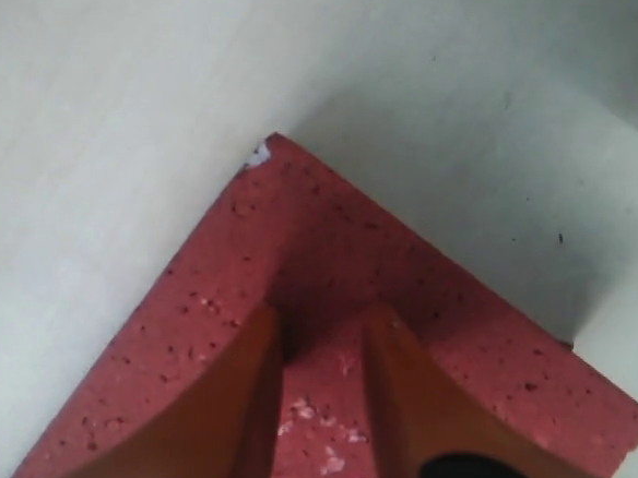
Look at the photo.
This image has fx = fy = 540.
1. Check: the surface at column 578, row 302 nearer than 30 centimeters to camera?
yes
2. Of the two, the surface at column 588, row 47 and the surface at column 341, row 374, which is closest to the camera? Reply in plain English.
The surface at column 341, row 374 sits closer.
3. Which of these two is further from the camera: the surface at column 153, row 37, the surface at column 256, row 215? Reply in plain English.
My answer is the surface at column 153, row 37.
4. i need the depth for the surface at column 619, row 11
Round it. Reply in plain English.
Maybe 17 centimeters.
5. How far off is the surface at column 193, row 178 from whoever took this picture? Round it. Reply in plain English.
The depth is 17 centimeters.
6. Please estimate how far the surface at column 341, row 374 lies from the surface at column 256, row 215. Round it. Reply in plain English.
I'd say 4 centimeters.
